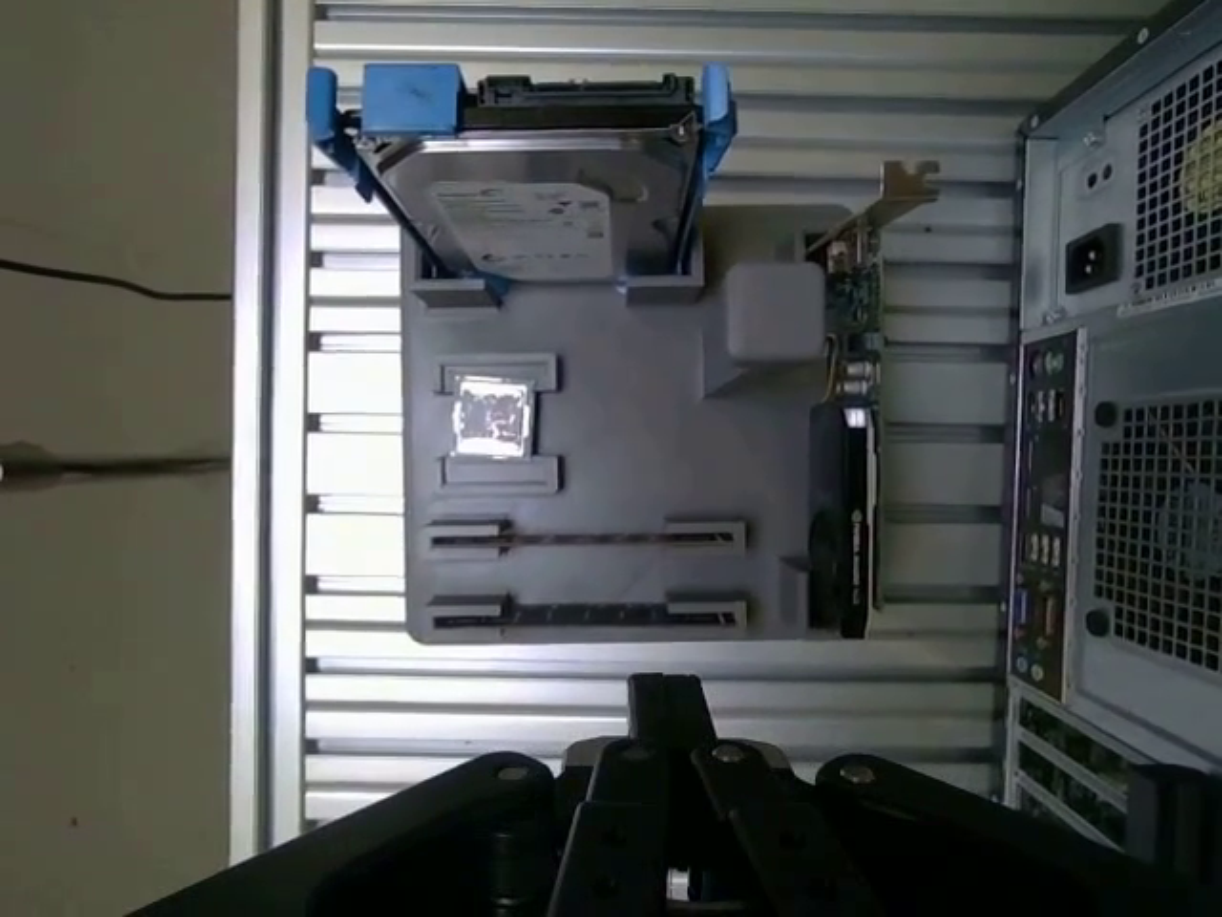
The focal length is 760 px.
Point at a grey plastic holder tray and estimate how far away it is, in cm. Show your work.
Location: (652, 520)
Edge pixels: (622, 291), (622, 640)
Size in pixels = 640 - 291 = 349 px
Real size ≈ 16.5 cm
Distance = focal length × real size / size in pixels = 760 × 16.5 / 349 = 35.9 cm
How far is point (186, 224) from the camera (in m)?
1.165
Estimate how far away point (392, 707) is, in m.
0.369
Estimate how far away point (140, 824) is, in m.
1.198
